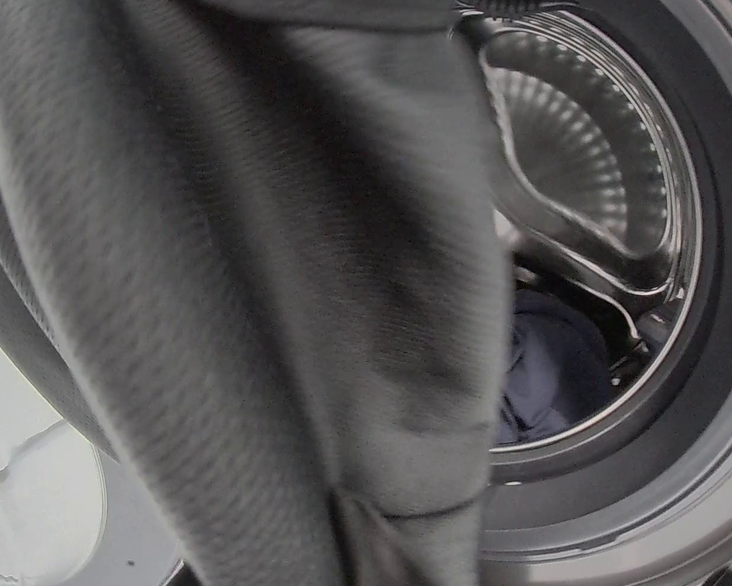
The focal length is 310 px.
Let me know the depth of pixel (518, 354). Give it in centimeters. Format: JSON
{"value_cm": 24.8}

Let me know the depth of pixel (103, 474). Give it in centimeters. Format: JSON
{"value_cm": 16.4}

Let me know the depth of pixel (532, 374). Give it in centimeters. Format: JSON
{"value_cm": 23.7}

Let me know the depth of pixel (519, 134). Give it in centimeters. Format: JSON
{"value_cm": 32.3}

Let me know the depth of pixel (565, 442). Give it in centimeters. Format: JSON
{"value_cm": 17.3}

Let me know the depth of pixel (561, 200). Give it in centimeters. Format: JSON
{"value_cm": 31.6}

